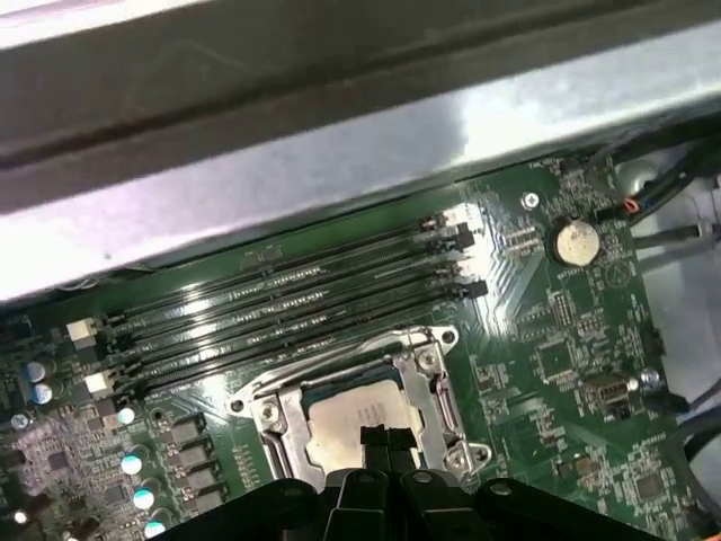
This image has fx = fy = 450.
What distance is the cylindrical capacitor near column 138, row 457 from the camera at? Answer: Looks like 178 mm.
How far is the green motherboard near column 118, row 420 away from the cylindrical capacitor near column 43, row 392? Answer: My estimate is 30 mm.
